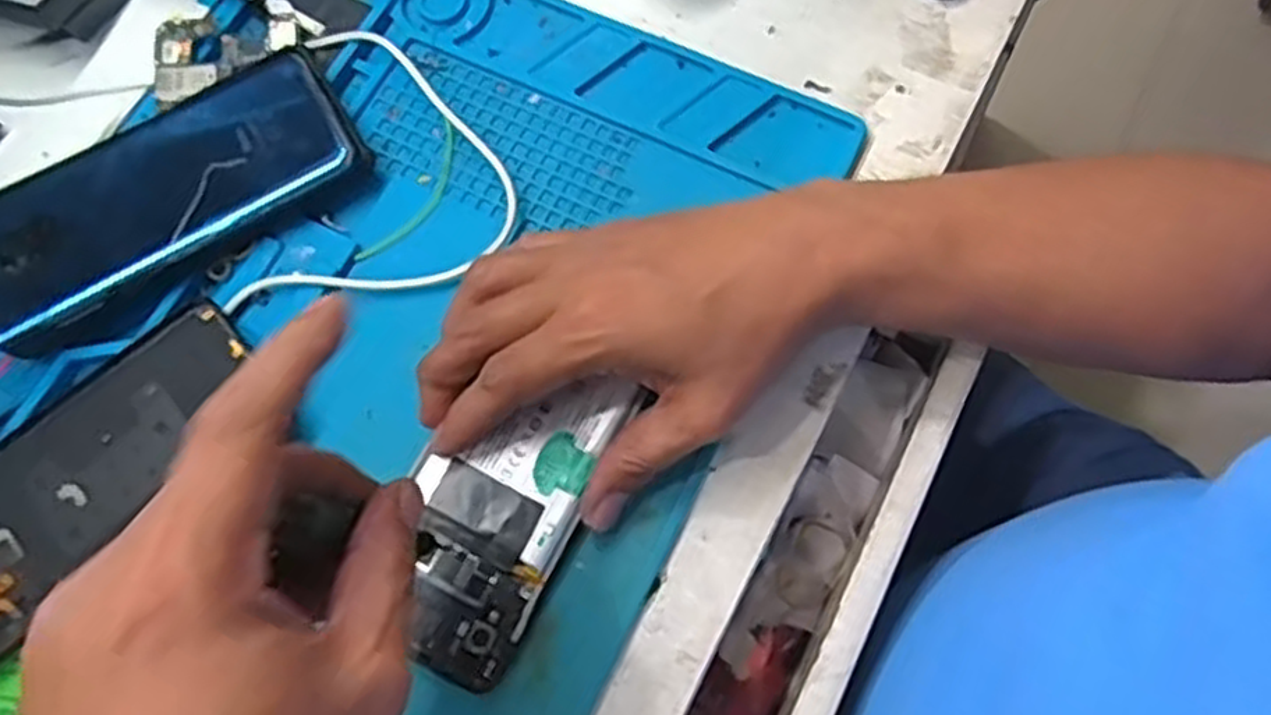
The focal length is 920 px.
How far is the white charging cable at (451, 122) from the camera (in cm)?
42.3
